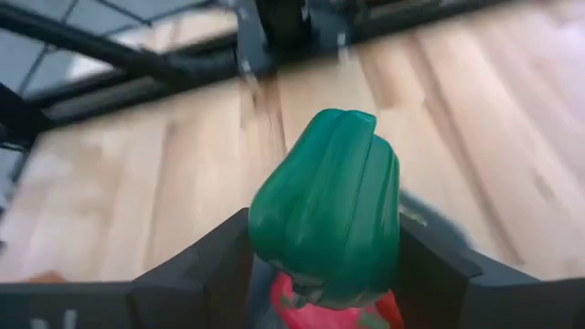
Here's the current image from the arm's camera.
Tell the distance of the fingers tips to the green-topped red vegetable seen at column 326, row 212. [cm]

Roughly 3.7 centimetres.

